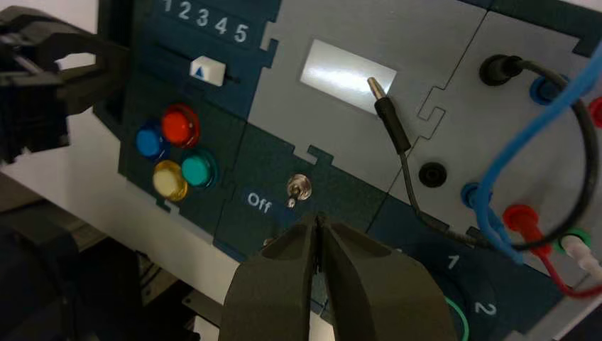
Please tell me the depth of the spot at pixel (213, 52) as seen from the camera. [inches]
7.7 in.

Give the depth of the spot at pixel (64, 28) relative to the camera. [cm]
18.1 cm.

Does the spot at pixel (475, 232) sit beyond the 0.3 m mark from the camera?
No.

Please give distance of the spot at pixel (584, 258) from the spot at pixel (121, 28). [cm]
30.2 cm.

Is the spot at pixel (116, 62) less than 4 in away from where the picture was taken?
No.

